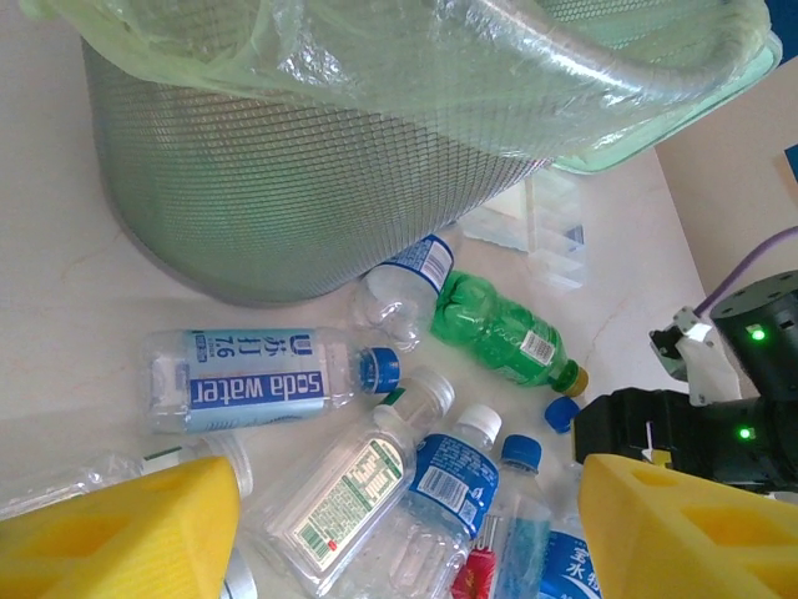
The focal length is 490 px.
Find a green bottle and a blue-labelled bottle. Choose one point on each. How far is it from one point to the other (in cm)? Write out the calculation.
Green bottle: pixel (514, 342), depth: about 38.8 cm
Blue-labelled bottle: pixel (228, 377), depth: about 26.8 cm
Gap across the image: about 18.4 cm
Depth gap = 38.8 - 26.8 = 12.0 cm
Straight-line distance = sqrt(gap across the image^2 + depth gap^2) = sqrt(18.4^2 + 12.0^2) = 22.0 cm
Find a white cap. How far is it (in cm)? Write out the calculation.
Position in the image: (478, 417)
Edge pixels: (464, 410), (499, 430)
Apparent span = sqrt((499 - 464)^2 + (430 - 410)^2) = 40 px
True span: about 3.0 cm
Depth = focal length * true span / apparent span = 490 * 3.0 / 40 = 36.8 cm
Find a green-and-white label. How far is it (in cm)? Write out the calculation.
Position in the image: (344, 508)
Edge pixels: (307, 553), (395, 449)
Apparent span = sqrt((395 - 307)^2 + (553 - 449)^2) = 136 px
True span: about 7.7 cm
Depth = focal length * true span / apparent span = 490 * 7.7 / 136 = 27.7 cm
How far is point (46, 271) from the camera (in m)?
0.29
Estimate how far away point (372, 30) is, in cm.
10.7
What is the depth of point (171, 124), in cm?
17.6
